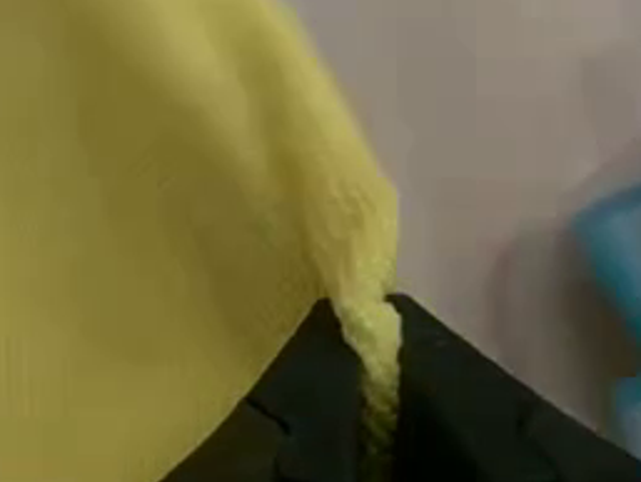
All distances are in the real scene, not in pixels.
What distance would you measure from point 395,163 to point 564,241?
0.173 feet

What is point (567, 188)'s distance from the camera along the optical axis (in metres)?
0.229

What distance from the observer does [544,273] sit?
0.707 ft

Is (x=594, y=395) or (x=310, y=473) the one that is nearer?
(x=310, y=473)

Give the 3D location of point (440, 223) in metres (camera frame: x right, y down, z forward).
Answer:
(0.030, -0.005, 0.208)

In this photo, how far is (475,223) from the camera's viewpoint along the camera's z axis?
21.2cm

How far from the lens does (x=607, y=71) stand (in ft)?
0.822

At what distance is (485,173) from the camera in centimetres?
21.8

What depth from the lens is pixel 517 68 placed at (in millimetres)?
235

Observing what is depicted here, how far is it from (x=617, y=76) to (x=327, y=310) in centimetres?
18.6

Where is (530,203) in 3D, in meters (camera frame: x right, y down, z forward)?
(0.056, -0.010, 0.222)

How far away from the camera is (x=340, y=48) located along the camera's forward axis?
0.696ft

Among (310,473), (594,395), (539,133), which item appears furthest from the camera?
(539,133)

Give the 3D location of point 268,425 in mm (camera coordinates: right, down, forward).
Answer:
(-5, 16, 71)

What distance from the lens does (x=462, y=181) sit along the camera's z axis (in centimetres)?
21.5

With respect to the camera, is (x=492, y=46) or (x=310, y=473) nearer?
(x=310, y=473)

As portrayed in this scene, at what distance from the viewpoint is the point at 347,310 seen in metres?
0.098

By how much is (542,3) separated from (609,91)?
3.4 cm

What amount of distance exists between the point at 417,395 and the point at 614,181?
17.7cm

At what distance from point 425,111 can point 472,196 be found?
0.085ft

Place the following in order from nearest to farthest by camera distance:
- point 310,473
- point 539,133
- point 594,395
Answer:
point 310,473
point 594,395
point 539,133

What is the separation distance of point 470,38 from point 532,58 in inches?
0.84
